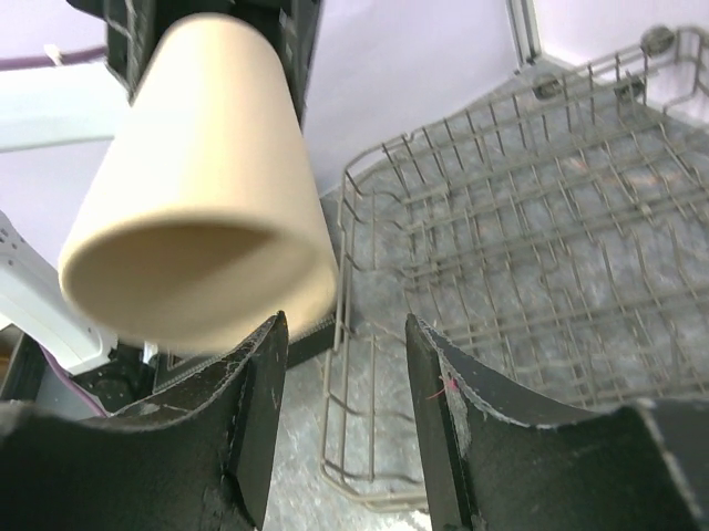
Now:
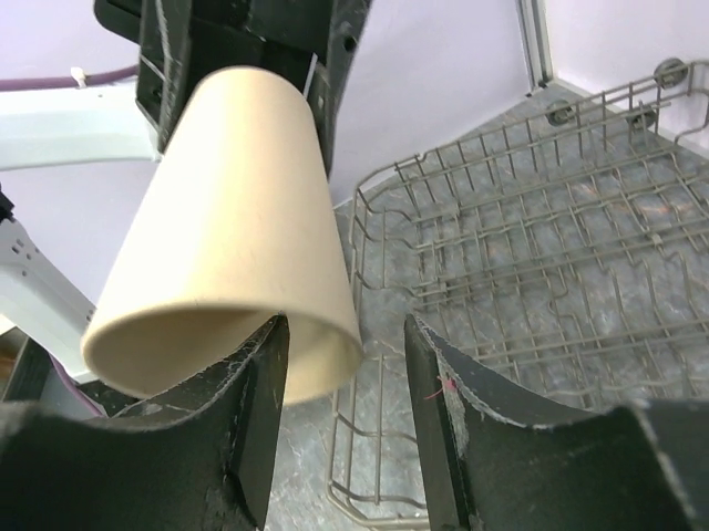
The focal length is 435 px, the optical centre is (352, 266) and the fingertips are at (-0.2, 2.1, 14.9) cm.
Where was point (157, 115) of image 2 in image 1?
[125, 71]
